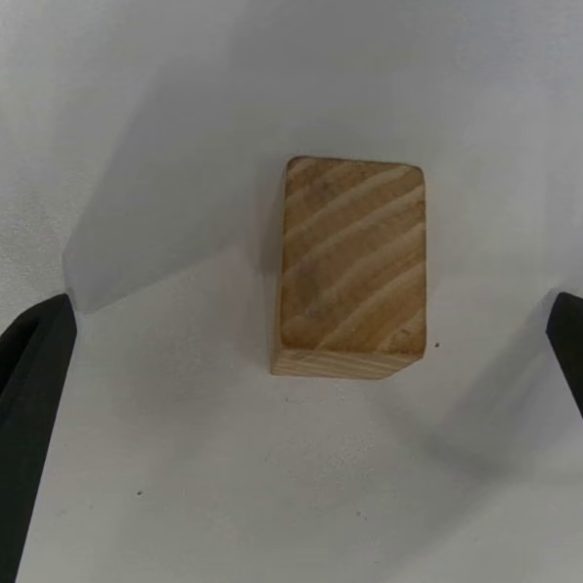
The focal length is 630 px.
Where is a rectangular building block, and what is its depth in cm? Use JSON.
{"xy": [352, 259], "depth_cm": 10.9}
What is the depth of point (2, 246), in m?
0.12
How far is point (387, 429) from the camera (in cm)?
15.0
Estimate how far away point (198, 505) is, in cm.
16.4
